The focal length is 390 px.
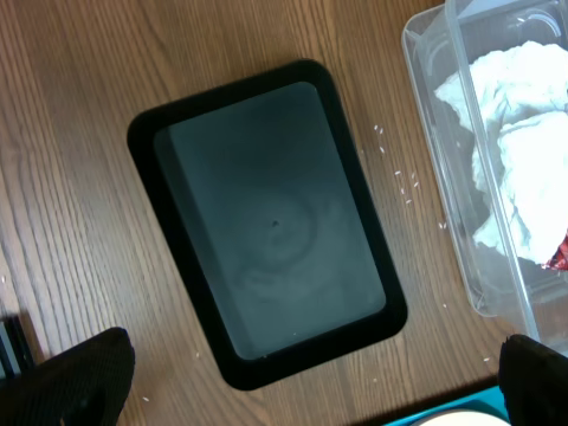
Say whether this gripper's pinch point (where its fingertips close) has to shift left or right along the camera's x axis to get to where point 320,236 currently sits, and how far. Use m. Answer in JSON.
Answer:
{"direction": "right", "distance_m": 0.030}

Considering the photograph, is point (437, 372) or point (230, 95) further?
point (437, 372)

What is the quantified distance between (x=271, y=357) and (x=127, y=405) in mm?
154

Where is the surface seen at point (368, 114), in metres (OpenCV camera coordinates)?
(0.086, -0.100, 0.382)

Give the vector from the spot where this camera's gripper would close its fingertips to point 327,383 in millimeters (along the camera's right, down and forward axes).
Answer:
(39, 150, 314)

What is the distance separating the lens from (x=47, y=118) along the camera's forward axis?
1.235 ft

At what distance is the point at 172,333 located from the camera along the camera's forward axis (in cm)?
39.9

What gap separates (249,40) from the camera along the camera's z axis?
0.37 m

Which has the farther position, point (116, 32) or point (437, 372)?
point (437, 372)

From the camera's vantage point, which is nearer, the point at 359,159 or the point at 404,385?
the point at 359,159

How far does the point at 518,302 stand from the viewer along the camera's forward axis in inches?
11.77

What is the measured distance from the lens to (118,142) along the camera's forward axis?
0.38 m

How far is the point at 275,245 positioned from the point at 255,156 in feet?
0.30

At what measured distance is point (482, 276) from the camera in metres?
0.40

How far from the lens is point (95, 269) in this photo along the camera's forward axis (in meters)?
0.39

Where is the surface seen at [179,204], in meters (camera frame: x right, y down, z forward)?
(-0.101, -0.009, 0.385)

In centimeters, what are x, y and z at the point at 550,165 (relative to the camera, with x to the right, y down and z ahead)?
(24.4, -4.4, 32.9)

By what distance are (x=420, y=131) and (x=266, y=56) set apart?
17.1cm

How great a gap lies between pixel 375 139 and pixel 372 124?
0.048 feet

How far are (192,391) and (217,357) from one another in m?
0.05

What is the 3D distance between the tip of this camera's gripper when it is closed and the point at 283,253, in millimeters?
298

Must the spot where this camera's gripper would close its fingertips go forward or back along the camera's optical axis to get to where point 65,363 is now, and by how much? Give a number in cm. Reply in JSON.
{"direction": "back", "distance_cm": 1.9}

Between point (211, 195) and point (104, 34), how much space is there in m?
0.18

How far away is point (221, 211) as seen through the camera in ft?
1.27

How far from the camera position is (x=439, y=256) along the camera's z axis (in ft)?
1.30
